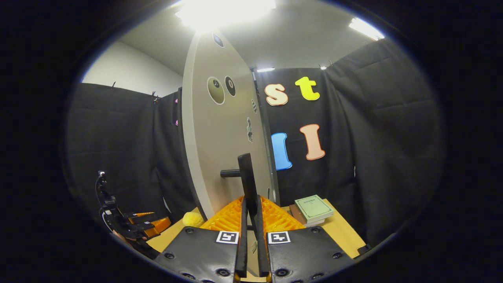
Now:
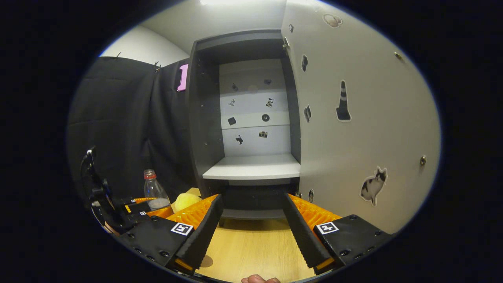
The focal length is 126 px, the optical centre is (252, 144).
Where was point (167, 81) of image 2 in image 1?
[166, 113]
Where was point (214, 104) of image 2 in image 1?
hidden
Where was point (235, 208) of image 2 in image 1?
hidden
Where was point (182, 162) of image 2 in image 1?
[187, 187]
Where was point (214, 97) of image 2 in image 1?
hidden
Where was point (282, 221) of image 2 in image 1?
hidden
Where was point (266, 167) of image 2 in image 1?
hidden
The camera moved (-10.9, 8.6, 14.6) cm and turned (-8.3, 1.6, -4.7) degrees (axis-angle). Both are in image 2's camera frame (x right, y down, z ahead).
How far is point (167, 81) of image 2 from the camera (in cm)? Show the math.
Match in image 1: (166, 113)
Lens distortion: too large to triangulate
Depth by eye ≈ 82.8 cm
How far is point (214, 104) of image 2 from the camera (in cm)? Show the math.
Match in image 1: hidden, so can't triangulate
Depth by eye ≈ 58.7 cm
